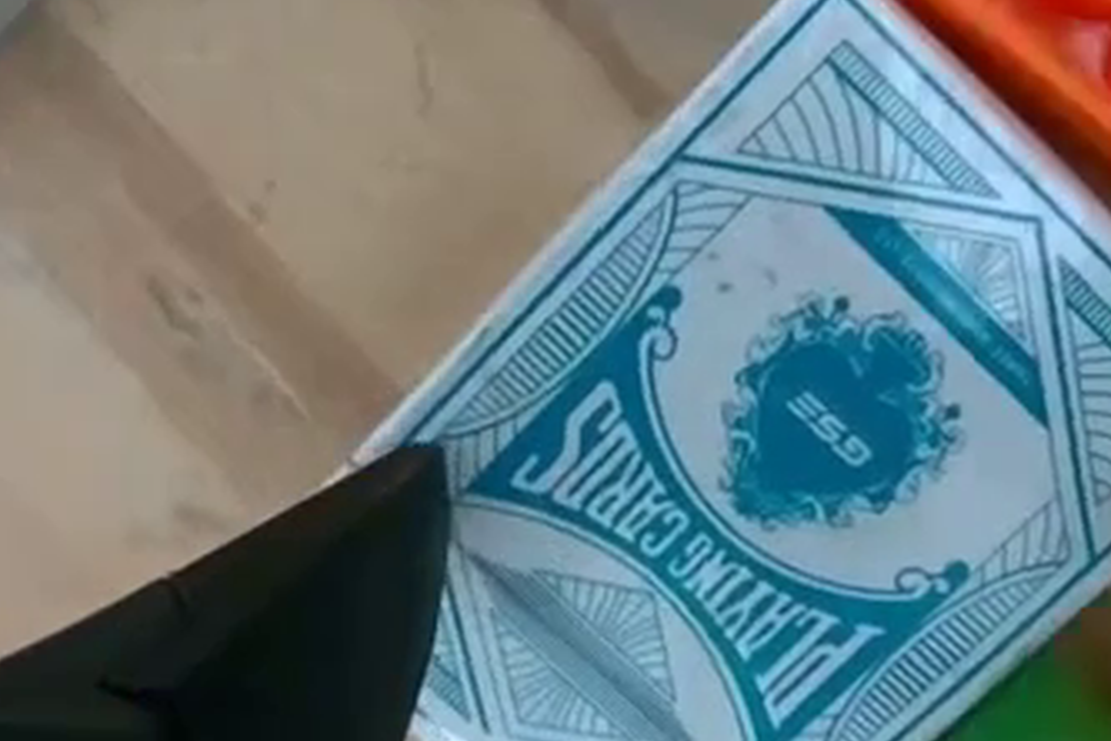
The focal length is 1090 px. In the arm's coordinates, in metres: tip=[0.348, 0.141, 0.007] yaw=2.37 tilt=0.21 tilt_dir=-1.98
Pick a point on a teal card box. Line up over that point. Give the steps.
Teal card box: pixel (829, 452)
Going straight down, the gripper lands at: (820, 490)
Gap right in the image ≈ 0.001 m
Gap up in the image ≈ 0.006 m
Image right, in the arm's axes = (cos(yaw), sin(yaw)) = (cos(2.37), sin(2.37)) = (-0.717, 0.697)
Image up, in the arm's axes = (-sin(yaw), cos(yaw)) = (-0.697, -0.717)
Move = gap right × image right + gap up × image up = 0.001 × (-0.717, 0.697) + 0.006 × (-0.697, -0.717) = (-0.005, -0.004) m
New position = tip + move = (0.348, 0.141) + (-0.005, -0.004) = (0.343, 0.137) m
Length of the move = √((-0.005)² + (-0.004)²) = 0.006 m
Lined up to begin with (within 0.02 m)? 0.006 < 0.02, so yes
